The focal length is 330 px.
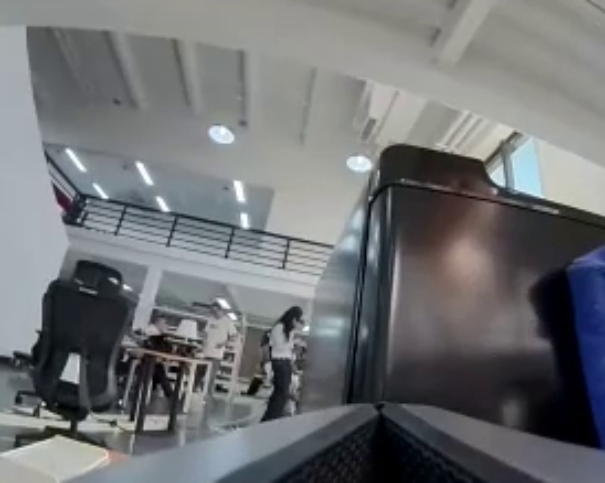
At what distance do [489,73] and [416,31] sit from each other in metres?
0.51

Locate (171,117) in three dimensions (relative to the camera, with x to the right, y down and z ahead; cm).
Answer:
(-266.4, -242.6, 646.2)

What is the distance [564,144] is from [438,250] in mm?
2414

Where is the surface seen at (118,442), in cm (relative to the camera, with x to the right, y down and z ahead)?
(-152.8, 156.5, 236.6)

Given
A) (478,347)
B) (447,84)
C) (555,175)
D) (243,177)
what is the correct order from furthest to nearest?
(243,177), (555,175), (447,84), (478,347)

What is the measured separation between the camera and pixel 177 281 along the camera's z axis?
19.306 ft

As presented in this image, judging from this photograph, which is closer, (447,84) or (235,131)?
(447,84)

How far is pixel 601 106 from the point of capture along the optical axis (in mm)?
1651

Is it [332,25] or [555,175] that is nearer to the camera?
[332,25]

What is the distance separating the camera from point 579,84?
1.58 m

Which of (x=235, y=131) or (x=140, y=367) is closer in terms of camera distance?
(x=140, y=367)

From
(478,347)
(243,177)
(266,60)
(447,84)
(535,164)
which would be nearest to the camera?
(478,347)

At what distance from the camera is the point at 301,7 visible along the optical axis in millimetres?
1653

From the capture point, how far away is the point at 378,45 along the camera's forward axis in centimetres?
165.1

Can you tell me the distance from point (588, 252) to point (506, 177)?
5.13 meters

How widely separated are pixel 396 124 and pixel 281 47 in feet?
14.40

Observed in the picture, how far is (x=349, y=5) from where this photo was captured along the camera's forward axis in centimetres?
163.6

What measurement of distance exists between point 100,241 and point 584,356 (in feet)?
23.09

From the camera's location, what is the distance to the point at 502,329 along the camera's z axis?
15.2 cm

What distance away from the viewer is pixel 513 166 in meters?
4.23

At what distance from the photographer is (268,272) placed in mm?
5853

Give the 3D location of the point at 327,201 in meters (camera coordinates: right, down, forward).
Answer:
(0.481, -0.779, 6.489)

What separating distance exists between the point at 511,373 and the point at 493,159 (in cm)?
572.9
